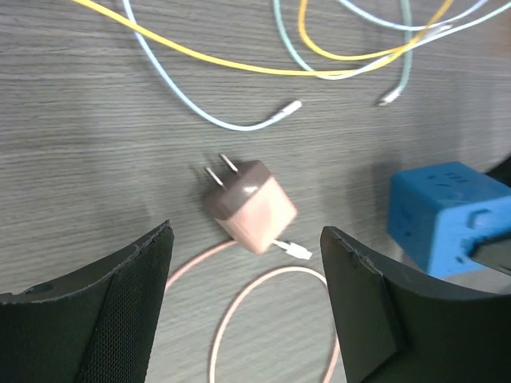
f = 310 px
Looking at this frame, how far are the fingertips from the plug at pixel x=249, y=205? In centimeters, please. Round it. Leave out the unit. 3
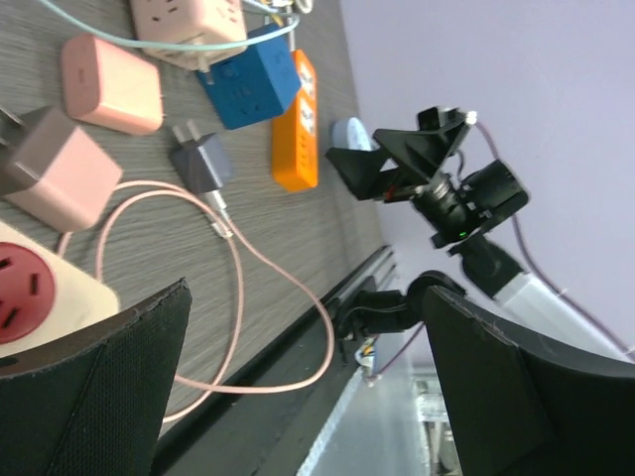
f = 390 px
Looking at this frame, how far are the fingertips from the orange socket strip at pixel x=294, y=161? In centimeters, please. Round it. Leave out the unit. 27
